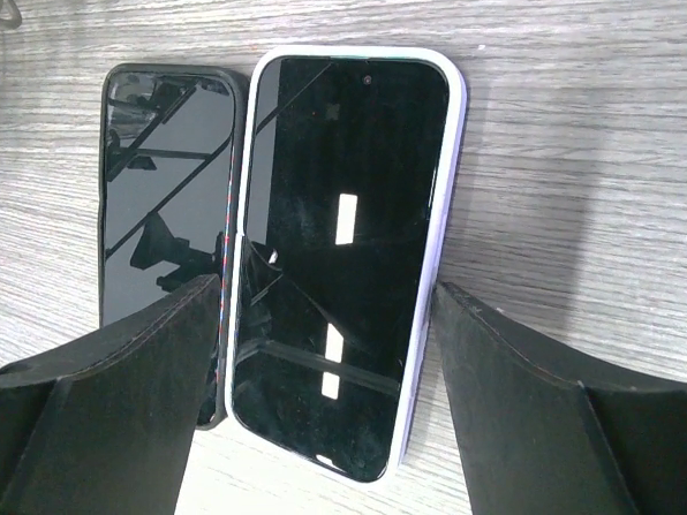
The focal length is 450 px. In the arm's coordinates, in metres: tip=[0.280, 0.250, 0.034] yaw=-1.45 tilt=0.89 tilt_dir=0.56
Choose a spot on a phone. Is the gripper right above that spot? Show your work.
Phone: pixel (355, 126)
Spot straight below the gripper: (333, 288)
Error right in the picture ≈ 0.009 m
Error up in the picture ≈ 0.054 m
Picture right, in the arm's axes = (cos(yaw), sin(yaw)) = (cos(-1.45), sin(-1.45)) = (0.121, -0.993)
Picture up, in the arm's axes = (-sin(yaw), cos(yaw)) = (0.993, 0.121)
Move = error right × picture right + error up × picture up = 0.009 × (0.121, -0.993) + 0.054 × (0.993, 0.121) = (0.055, -0.002) m
Goal = tip + move = (0.280, 0.250) + (0.055, -0.002) = (0.335, 0.248) m
Length of the move = √(0.055² + (-0.002)²) = 0.055 m
Lined up (within 0.02 m)? 0.055 ≥ 0.02, so no
